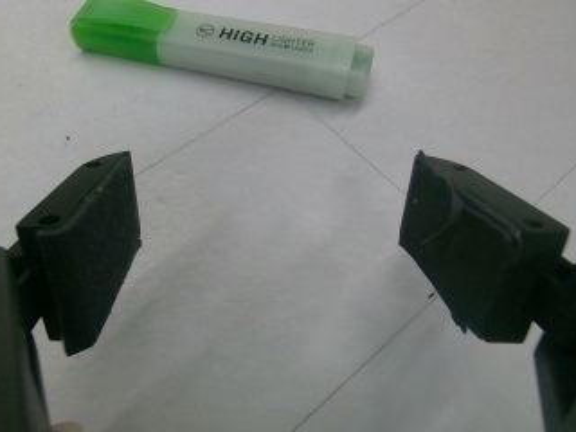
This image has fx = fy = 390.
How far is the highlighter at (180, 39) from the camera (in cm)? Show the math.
Actual size ≈ 11.8 cm
Opposite edges: (73, 21), (367, 72)
Size in the image = √((367 - 73)² + (72 - 21)²) = 298 px
Depth = focal length · actual size / size in the image = 390 · 11.8 / 298 = 15.4 cm
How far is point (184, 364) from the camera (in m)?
0.109
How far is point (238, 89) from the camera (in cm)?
15.6
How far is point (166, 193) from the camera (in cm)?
13.5
